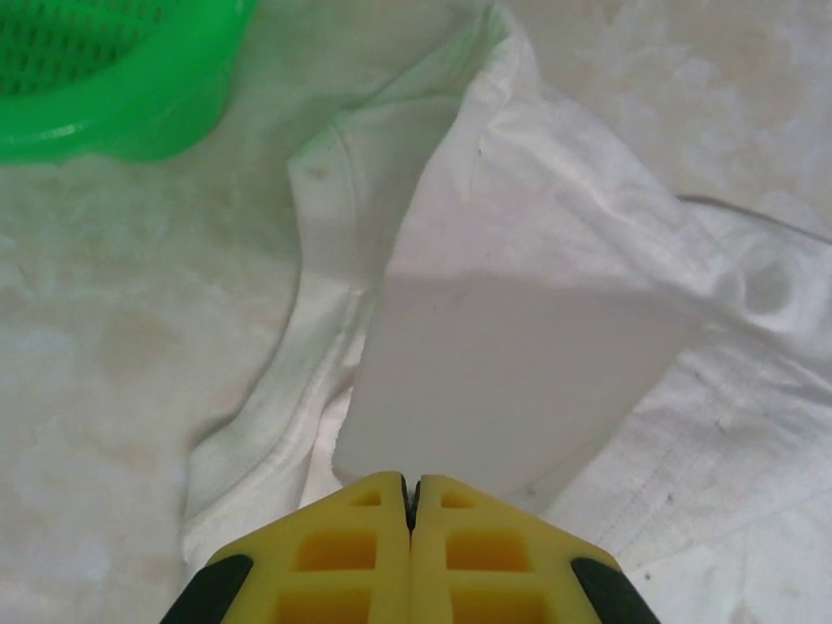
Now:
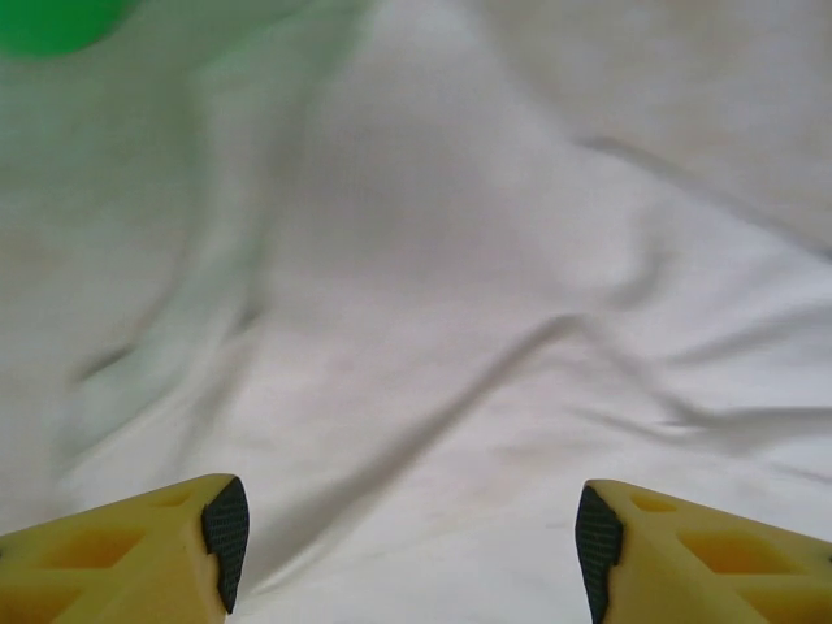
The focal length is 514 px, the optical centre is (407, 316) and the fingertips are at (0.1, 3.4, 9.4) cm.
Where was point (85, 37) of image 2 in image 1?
[189, 139]
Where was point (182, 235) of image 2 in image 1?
[279, 308]
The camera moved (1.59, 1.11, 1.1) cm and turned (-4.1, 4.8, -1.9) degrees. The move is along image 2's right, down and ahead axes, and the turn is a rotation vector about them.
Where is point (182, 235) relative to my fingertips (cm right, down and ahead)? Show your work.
In image 1: (279, 308)
Lens distortion: small
Without the rotation = (279, 308) rotated by (4.1, -4.8, 1.9) degrees = (233, 265)
Shift in x = 233 - 182 = 51 px
Pixels from centre = 233 - 407 = -174 px
Depth = (focal length * move right - pixels from centre * move ahead) / shift = (514 * 1.59 - (-174) * 1.1) / 51 = (817.26 - (-191.4)) / 51 = 1008.66 / 51 = 19.8 cm
Right of the camera = (x - centre x) * depth / focal length = (182 - 407) * 19.8 / 514 = -8.7 cm
Down from the camera = (y - centre y) * depth / focal length = (235 - 316) * 19.8 / 514 = -3.1 cm
Offset = (right, down, depth) - fingertips = (-8.7, -3.1, 19.8) - (0.1, 3.4, 9.4) = (-8.8, -6.5, 10.4) cm
Between the fingers? no
